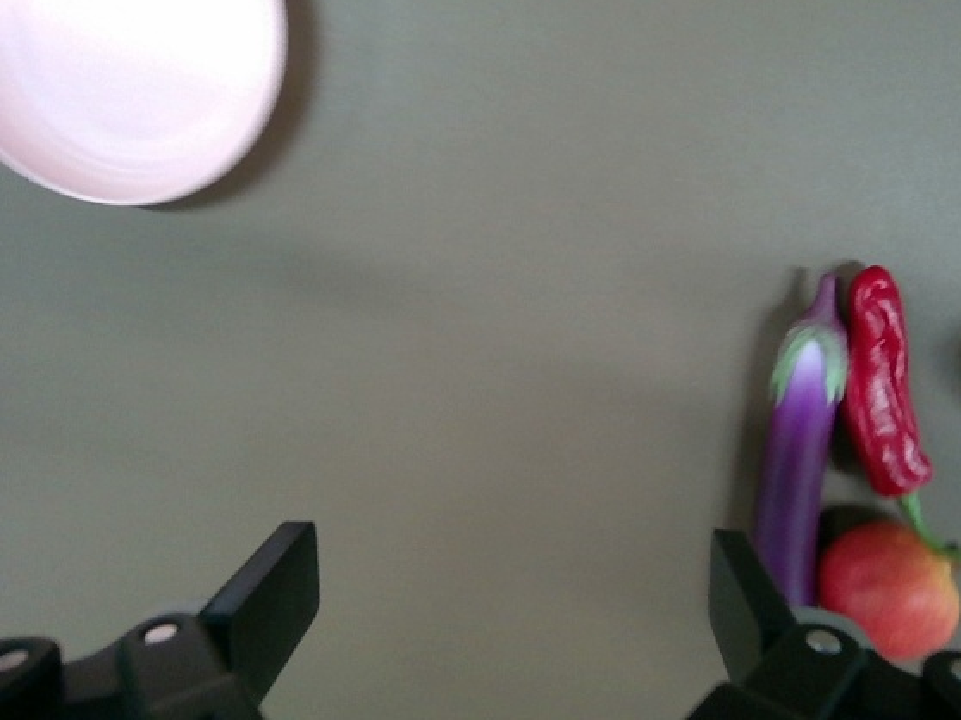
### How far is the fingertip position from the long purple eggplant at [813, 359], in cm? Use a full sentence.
The distance from the fingertips to the long purple eggplant at [813, 359] is 25.6 centimetres.

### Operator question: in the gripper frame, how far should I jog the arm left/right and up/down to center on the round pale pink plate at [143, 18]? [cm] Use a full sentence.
Aligning the claw with the round pale pink plate at [143, 18] in the tool frame takes 22.0 centimetres to the left and 20.8 centimetres up.

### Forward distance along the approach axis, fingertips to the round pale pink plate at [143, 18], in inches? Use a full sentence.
The forward offset of the round pale pink plate at [143, 18] from the gripper's fingertips along the tool axis is 8.7 inches.

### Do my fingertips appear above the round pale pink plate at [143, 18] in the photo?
No.

